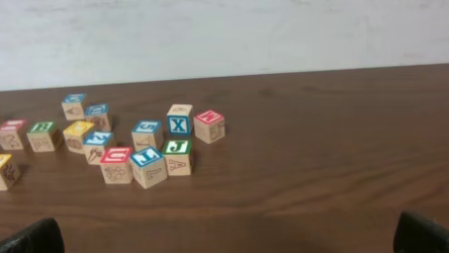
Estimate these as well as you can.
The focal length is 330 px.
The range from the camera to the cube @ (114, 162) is 36 centimeters.
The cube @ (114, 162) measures 3 centimeters across.
